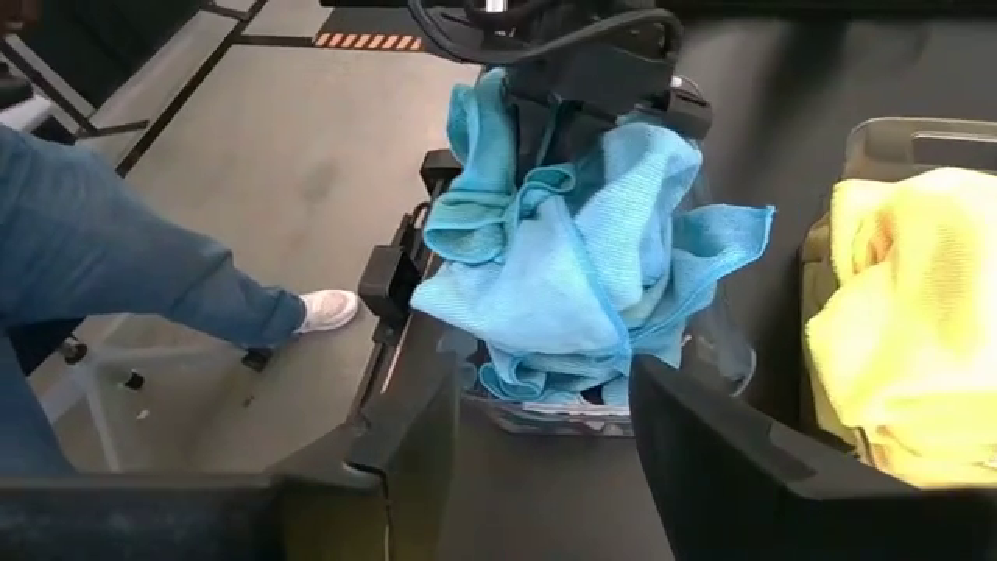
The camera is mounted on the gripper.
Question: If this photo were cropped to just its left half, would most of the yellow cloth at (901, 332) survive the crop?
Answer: no

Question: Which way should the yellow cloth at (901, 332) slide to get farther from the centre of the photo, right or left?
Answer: right

